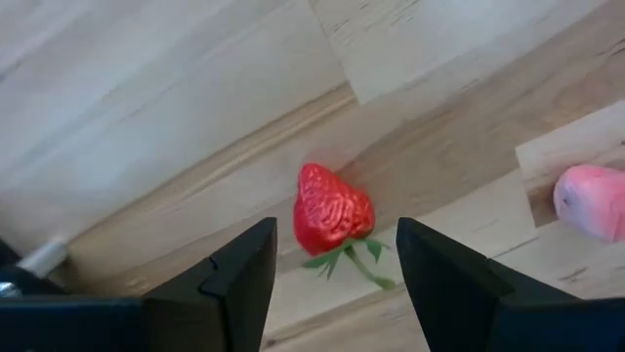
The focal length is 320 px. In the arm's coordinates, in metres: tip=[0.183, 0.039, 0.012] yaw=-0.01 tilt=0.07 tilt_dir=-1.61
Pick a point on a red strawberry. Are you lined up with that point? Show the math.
Red strawberry: pixel (332, 211)
Where the gripper would land: (344, 234)
Gap right in the image ~ -0.004 m
Gap up in the image ~ 0.009 m
Image right, in the arm's axes = (cos(yaw), sin(yaw)) = (cos(-0.01), sin(-0.01)) = (1.000, -0.010)
Image up, in the arm's axes = (-sin(yaw), cos(yaw)) = (0.010, 1.000)
Move = gap right * image right + gap up * image up = -0.004 * (1.000, -0.010) + 0.009 * (0.010, 1.000) = (-0.004, 0.009) m
Target = tip + move = (0.183, 0.039) + (-0.004, 0.009) = (0.179, 0.048) m
Length of the move = sqrt((-0.004)**2 + 0.009**2) = 0.010 m
Lined up (within 0.02 m)? 0.010 < 0.02, so yes
